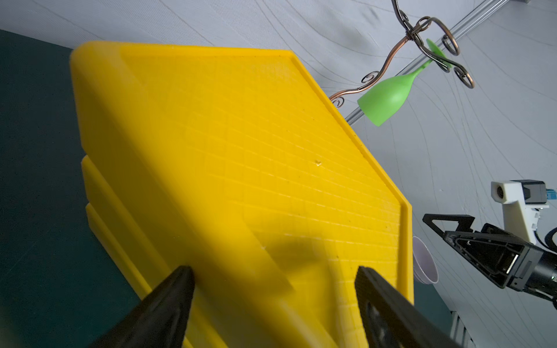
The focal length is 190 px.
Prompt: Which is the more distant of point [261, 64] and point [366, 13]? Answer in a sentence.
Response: Depth comparison of point [261, 64] and point [366, 13]: the farther is point [366, 13].

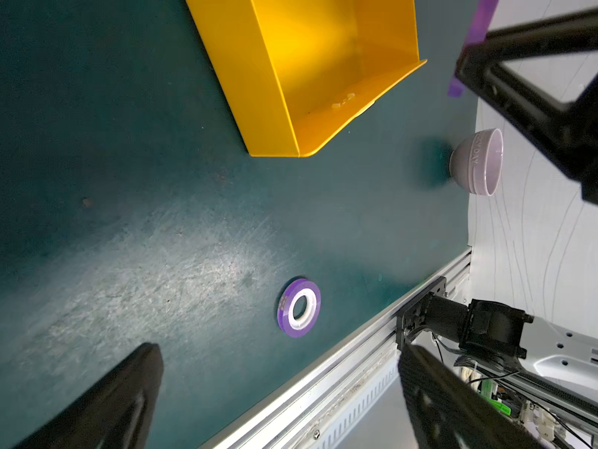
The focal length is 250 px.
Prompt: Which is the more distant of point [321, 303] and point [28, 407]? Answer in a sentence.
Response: Depth comparison of point [321, 303] and point [28, 407]: the farther is point [321, 303].

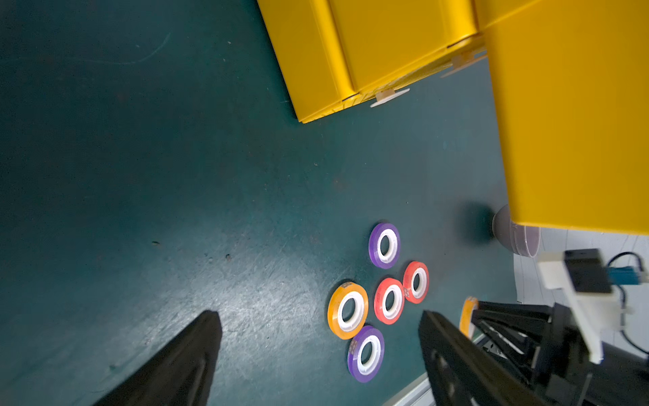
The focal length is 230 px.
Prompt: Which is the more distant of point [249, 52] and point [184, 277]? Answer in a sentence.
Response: Depth comparison of point [249, 52] and point [184, 277]: the farther is point [249, 52].

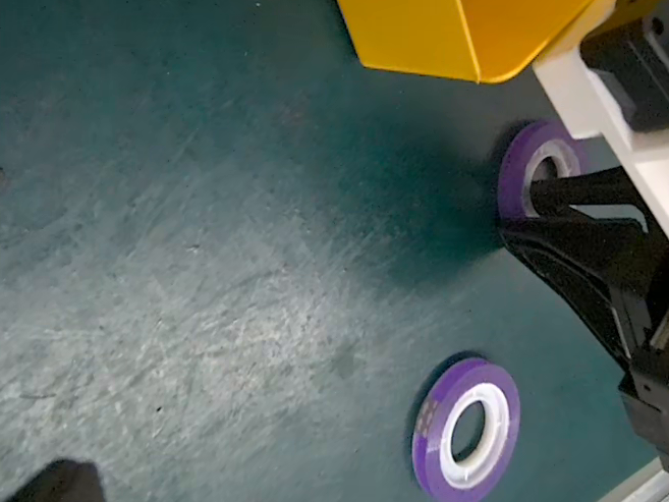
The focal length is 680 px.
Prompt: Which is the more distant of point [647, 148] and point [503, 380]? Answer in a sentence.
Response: Depth comparison of point [647, 148] and point [503, 380]: the farther is point [503, 380].

